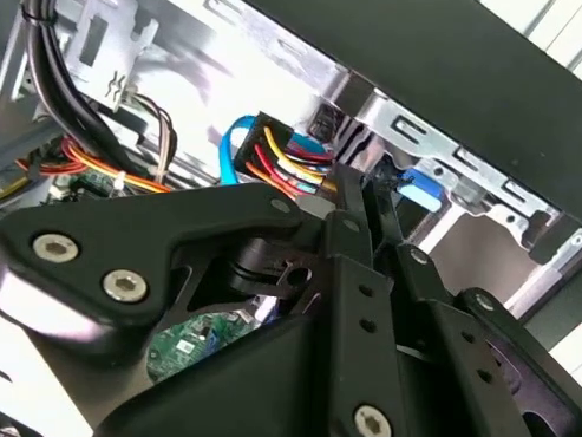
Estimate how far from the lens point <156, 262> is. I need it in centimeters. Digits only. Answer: 8
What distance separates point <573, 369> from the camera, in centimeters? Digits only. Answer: 41
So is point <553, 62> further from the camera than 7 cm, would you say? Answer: yep
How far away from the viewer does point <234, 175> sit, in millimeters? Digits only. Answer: 177
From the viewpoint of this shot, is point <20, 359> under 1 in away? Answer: nope
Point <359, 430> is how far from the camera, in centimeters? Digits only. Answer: 6
